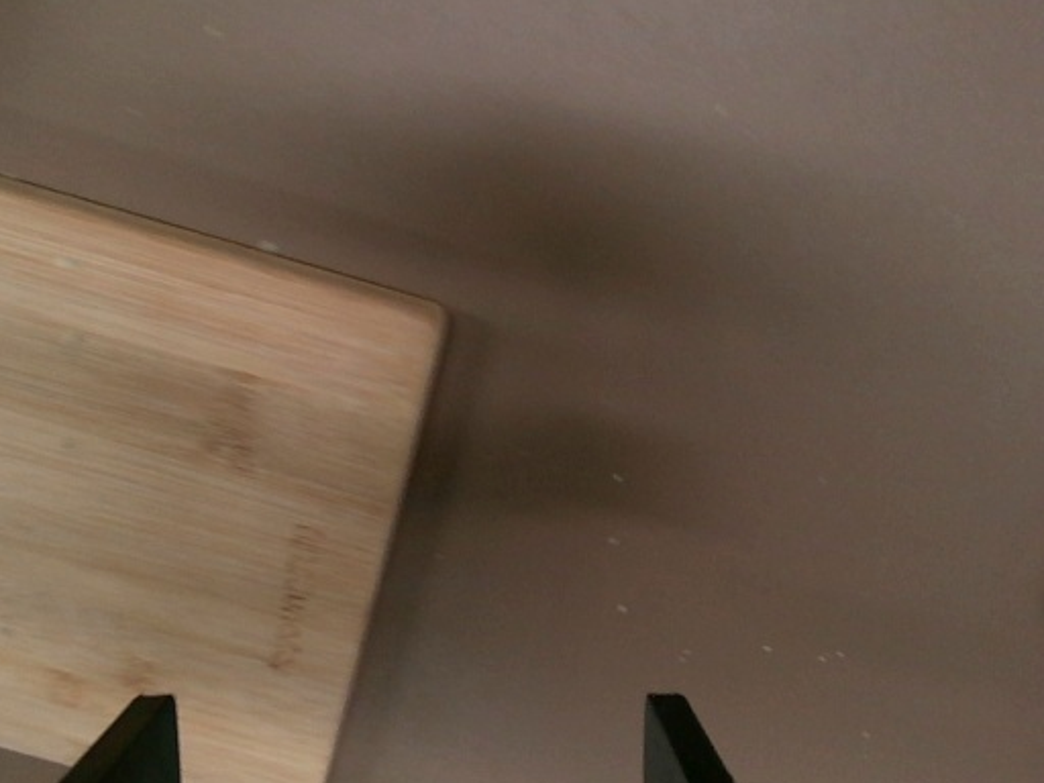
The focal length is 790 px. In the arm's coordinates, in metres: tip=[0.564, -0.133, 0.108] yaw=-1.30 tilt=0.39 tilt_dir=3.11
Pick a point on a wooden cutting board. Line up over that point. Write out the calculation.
Wooden cutting board: pixel (111, 443)
Spot straight below the gripper: (470, 447)
Offset right in the image ≈ -0.120 m
Offset up in the image ≈ 0.005 m
Image right, in the arm's axes = (cos(yaw), sin(yaw)) = (cos(-1.30), sin(-1.30)) = (0.267, -0.964)
Image up, in the arm's axes = (-sin(yaw), cos(yaw)) = (0.964, 0.267)
Move = offset right × image right + offset up × image up = -0.120 × (0.267, -0.964) + 0.005 × (0.964, 0.267) = (-0.027, 0.117) m
Target = tip + move = (0.564, -0.133) + (-0.027, 0.117) = (0.537, -0.016) m
Length of the move = √((-0.027)² + 0.117²) = 0.120 m
Lined up before moving (within 0.02 m)? 0.120 ≥ 0.02, so no
